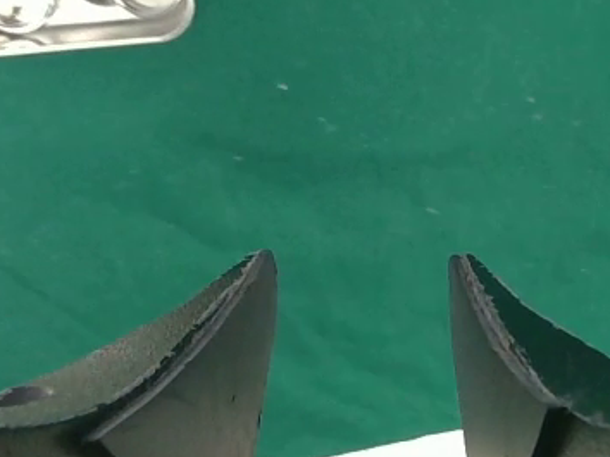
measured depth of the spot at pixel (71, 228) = 0.294 metres
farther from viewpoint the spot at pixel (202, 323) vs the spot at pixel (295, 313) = the spot at pixel (295, 313)
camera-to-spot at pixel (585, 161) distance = 0.334 metres
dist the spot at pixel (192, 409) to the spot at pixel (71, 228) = 0.221 metres
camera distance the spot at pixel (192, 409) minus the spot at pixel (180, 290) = -0.231 metres
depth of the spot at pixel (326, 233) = 0.323 metres
